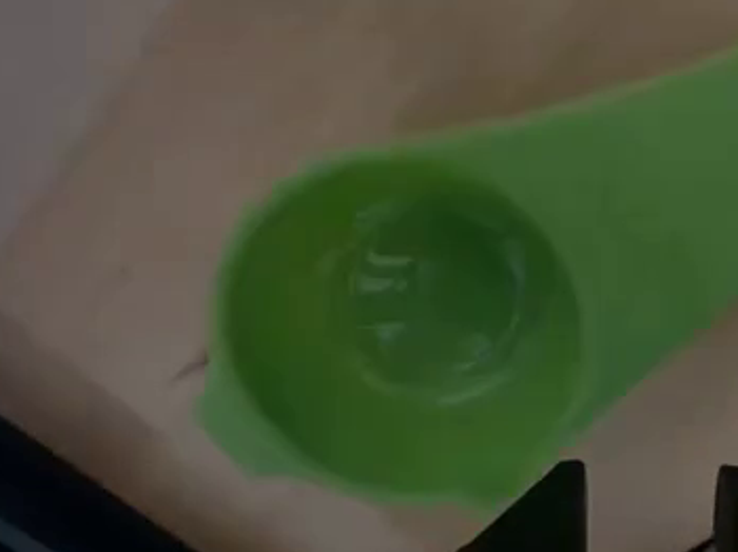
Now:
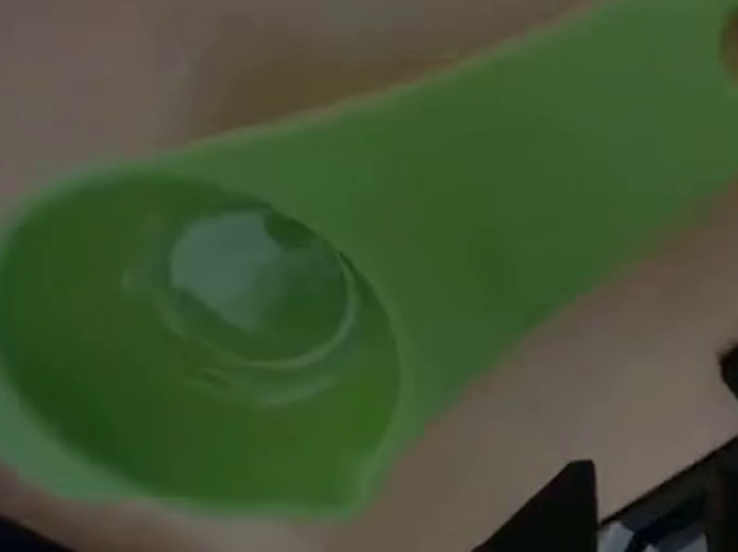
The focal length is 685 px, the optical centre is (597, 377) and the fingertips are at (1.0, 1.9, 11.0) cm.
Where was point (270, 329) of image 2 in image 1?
[446, 330]
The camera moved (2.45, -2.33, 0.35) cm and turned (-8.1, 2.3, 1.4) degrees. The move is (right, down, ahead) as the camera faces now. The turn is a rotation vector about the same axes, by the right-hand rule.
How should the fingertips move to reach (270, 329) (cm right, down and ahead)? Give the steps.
In image 1: (446, 330)
Lens distortion: small
Without the rotation = (446, 330) rotated by (8.1, -2.3, -1.4) degrees = (411, 234)
Parallax in x = 411 - 270 = 141 px
Pixels from centre = 411 - 597 = -186 px
Depth = (focal length · move right - pixels from centre · move ahead) / parallax = (685 · 2.45 - (-186) · 0.35) / 141 = (1678.25 - (-65.1)) / 141 = 1743.35 / 141 = 12.4 cm
Right of the camera = (x - centre x) · depth / focal length = (270 - 597) · 12.4 / 685 = -5.9 cm
Down from the camera = (y - centre y) · depth / focal length = (329 - 377) · 12.4 / 685 = -0.9 cm
From the fingertips = (right, down, depth) - fingertips = (-5.9, -0.9, 12.4) - (1.0, 1.9, 11.0) = (-6.9, -2.8, 1.4) cm
Is that point where the fingertips would close? no
